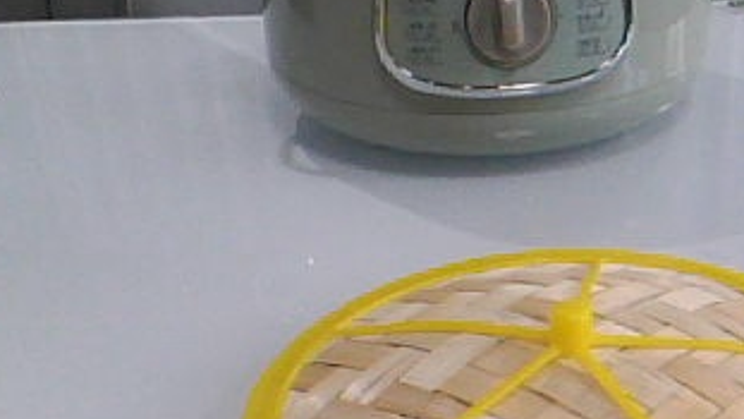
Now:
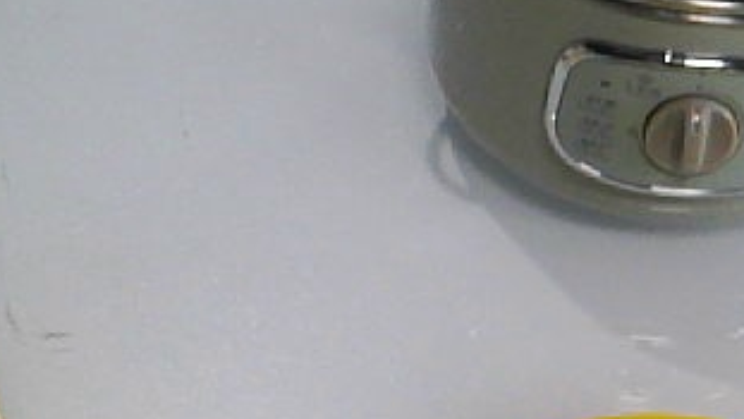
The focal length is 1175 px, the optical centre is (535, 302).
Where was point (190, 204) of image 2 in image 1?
[43, 206]
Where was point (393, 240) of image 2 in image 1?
[250, 204]
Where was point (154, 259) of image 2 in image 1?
[6, 241]
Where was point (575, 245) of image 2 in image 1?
[430, 188]
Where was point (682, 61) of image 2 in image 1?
out of view
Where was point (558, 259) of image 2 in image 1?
[415, 197]
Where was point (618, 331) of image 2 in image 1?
[480, 232]
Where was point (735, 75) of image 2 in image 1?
out of view
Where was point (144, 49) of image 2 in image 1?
out of view
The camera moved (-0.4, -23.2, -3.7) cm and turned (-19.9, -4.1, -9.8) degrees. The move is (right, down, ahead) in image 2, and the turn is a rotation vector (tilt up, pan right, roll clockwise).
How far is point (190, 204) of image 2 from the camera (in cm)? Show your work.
In image 1: (43, 206)
Lens distortion: small
With the camera's turn undone = (43, 206) rotated by (19.9, 4.1, 9.8) degrees = (155, -310)
Shift in y = -310 - 204 = -514 px
Pixels from centre = -310 - 302 = -612 px
Depth = (focal length · move down - pixels from centre · move ahead) / shift = (1175 · (-23.2) - (-612) · (-3.7)) / (-514) = (-27260 - 2264.4) / (-514) = -29524.4 / (-514) = 57.4 cm
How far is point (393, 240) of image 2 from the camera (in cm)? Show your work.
In image 1: (250, 204)
Lens distortion: small
With the camera's turn undone = (250, 204) rotated by (19.9, 4.1, 9.8) degrees = (373, -277)
Shift in y = -277 - 240 = -517 px
Pixels from centre = -277 - 302 = -579 px
Depth = (focal length · move down - pixels from centre · move ahead) / shift = (1175 · (-23.2) - (-579) · (-3.7)) / (-517) = (-27260 - 2142.3) / (-517) = -29402.3 / (-517) = 56.9 cm
